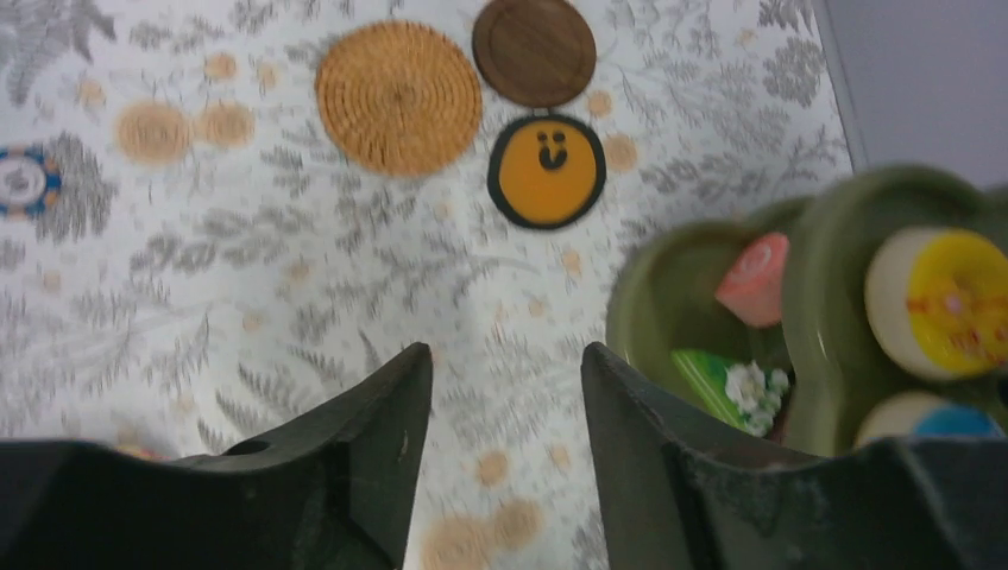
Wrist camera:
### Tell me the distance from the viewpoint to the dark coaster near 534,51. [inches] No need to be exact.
14

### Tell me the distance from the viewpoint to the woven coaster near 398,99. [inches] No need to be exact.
13

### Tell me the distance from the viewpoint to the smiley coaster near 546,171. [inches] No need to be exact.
14

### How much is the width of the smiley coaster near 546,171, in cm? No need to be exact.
8

